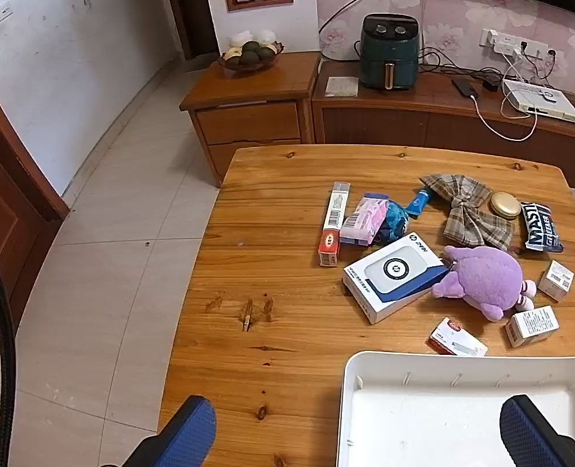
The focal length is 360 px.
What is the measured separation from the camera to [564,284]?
0.382 meters

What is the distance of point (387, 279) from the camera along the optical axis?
17.27 inches

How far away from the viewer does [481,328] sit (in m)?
0.393

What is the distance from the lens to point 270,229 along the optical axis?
55.2cm

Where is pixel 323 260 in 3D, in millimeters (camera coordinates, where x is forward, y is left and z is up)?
(488, -50, -38)

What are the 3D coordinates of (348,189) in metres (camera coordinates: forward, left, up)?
(0.562, -0.096, 0.072)

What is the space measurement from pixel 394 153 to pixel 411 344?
37.7 cm

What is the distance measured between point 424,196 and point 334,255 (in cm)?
18.7

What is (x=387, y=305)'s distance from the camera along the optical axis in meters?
0.415

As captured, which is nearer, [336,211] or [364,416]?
[364,416]

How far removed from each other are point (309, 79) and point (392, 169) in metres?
0.789

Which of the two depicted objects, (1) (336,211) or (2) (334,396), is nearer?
(2) (334,396)

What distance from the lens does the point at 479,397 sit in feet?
1.095

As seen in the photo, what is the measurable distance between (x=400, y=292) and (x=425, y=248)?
83 millimetres

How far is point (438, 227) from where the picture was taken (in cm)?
50.4

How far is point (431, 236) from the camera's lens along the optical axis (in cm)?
49.6
